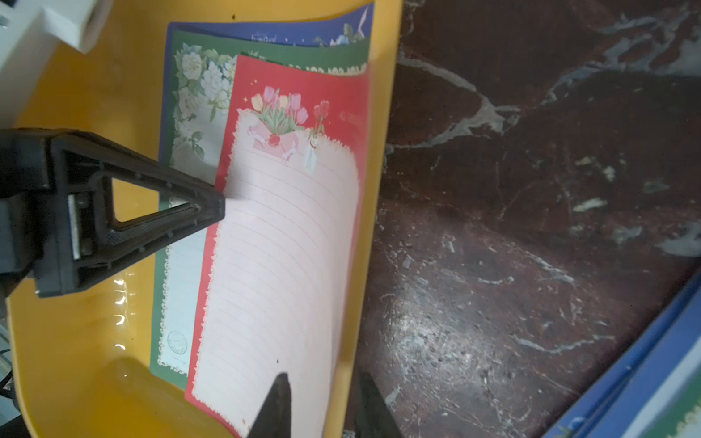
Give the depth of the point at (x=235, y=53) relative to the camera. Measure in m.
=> ~0.176 m
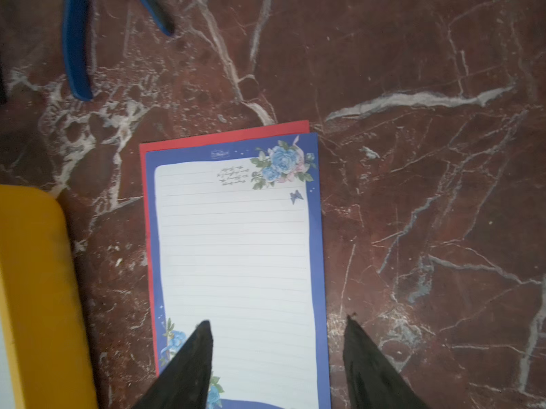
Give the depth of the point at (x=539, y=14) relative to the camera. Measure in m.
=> ~0.155 m
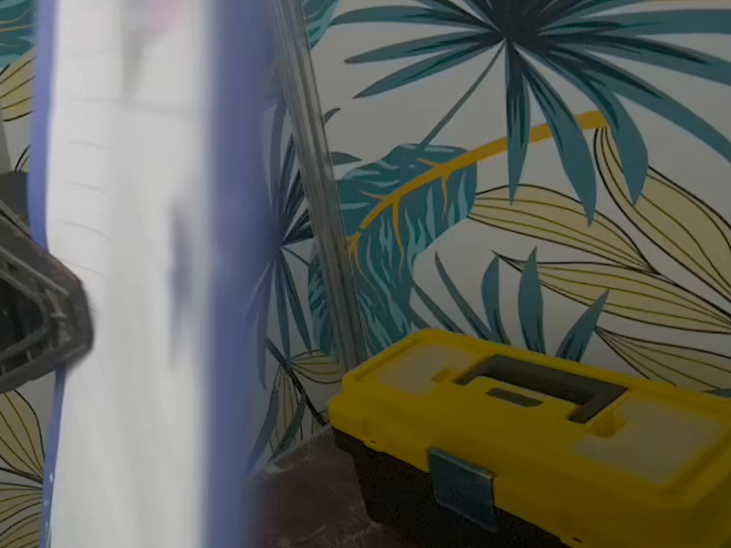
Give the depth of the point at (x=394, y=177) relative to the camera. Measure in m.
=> ~0.904 m
